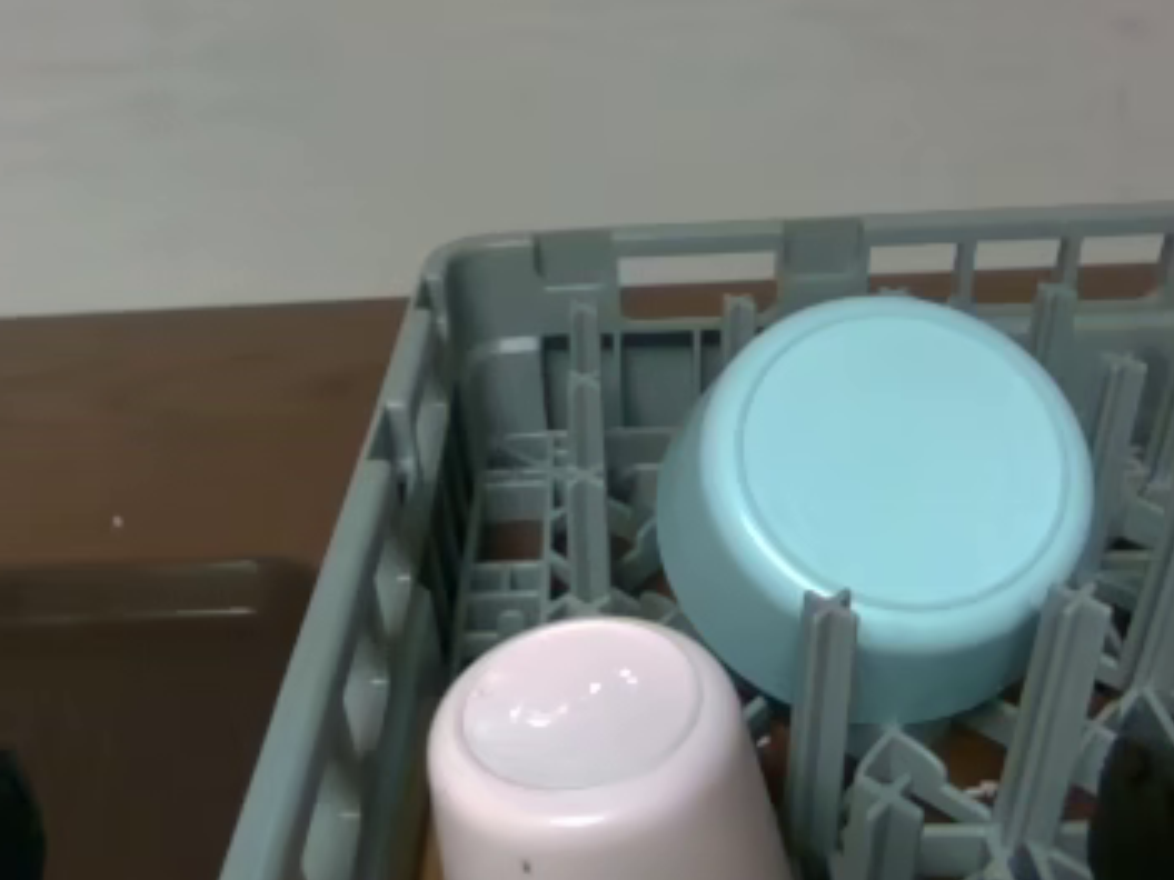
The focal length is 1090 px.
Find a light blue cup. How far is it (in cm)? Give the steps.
Pixel: (878, 461)
Edges: (775, 694), (970, 318)
Apparent span = sqrt((970 - 775)^2 + (694 - 318)^2) = 424 px
Actual span: about 10.9 cm
Depth = focal length * actual span / apparent span = 1090 * 10.9 / 424 = 28.0 cm
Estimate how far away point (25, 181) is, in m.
0.595
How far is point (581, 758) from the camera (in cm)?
18.1
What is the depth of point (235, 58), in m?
0.558
